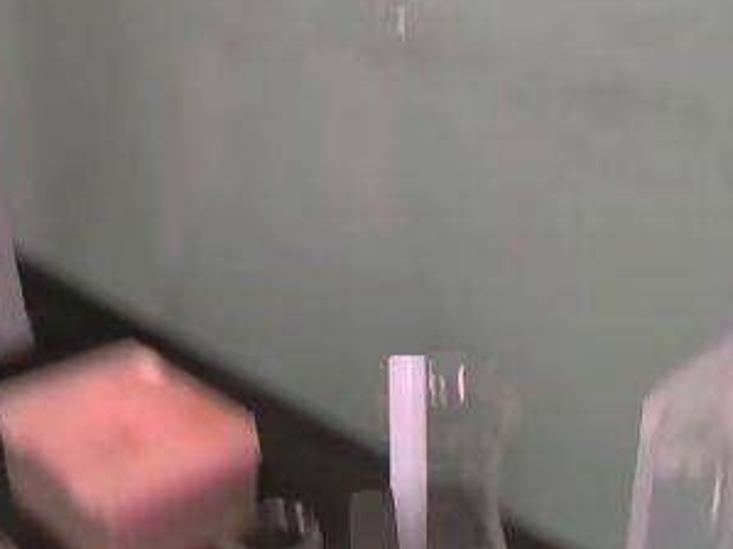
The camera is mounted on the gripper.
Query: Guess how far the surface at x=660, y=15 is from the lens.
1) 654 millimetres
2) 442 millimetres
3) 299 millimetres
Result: 1
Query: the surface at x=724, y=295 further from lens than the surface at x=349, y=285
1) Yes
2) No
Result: 2
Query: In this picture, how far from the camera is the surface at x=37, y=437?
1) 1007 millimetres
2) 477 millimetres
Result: 2
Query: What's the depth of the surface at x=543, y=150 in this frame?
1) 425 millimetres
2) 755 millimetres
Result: 2
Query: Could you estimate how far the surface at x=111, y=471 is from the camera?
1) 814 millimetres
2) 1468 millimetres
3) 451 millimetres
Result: 3
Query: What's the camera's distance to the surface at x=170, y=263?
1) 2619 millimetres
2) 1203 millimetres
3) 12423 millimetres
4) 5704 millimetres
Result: 2
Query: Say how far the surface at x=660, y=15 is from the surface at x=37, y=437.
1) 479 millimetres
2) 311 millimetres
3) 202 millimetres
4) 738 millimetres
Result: 1
